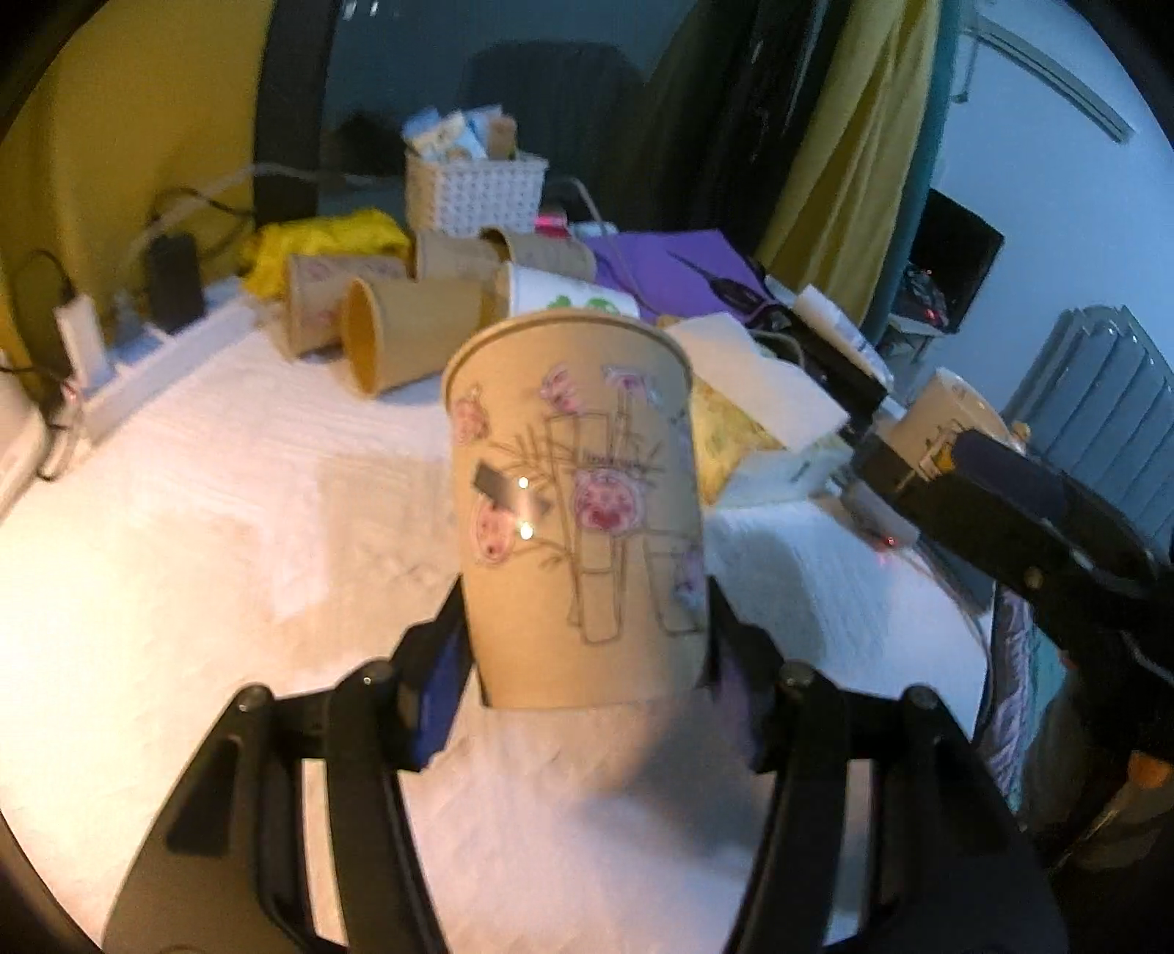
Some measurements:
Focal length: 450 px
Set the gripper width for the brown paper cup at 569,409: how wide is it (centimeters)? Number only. 5.7
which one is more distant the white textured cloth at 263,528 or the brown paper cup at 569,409 white textured cloth
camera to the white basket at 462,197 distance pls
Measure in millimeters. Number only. 283
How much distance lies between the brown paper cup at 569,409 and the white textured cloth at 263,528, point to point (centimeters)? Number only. 16.9
